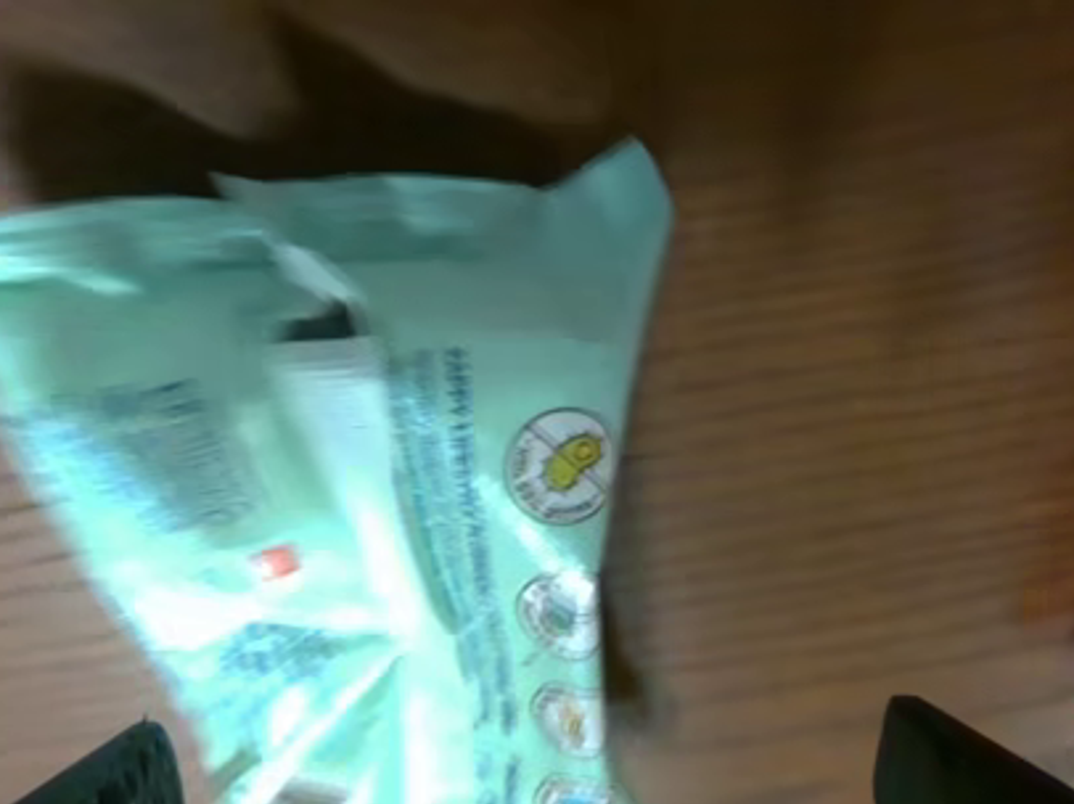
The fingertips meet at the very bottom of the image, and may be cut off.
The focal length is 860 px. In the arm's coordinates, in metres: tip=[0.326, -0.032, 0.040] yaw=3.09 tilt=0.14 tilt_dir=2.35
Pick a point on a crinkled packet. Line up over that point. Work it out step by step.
Crinkled packet: at (300, 371)
Going straight down, the gripper lands at: (476, 520)
Error right in the picture ~ -0.021 m
Error up in the picture ~ 0.039 m
Picture right, in the arm's axes = (cos(yaw), sin(yaw)) = (cos(3.09), sin(3.09)) = (-0.999, 0.052)
Picture up, in the arm's axes = (-sin(yaw), cos(yaw)) = (-0.052, -0.999)
Move = error right * picture right + error up * picture up = -0.021 * (-0.999, 0.052) + 0.039 * (-0.052, -0.999) = (0.019, -0.040) m
Target = tip + move = (0.326, -0.032) + (0.019, -0.040) = (0.345, -0.072) m
Distance to move = sqrt(0.019**2 + (-0.040)**2) = 0.044 m
Lined up before the move (within 0.02 m)? 0.044 >= 0.02, so no
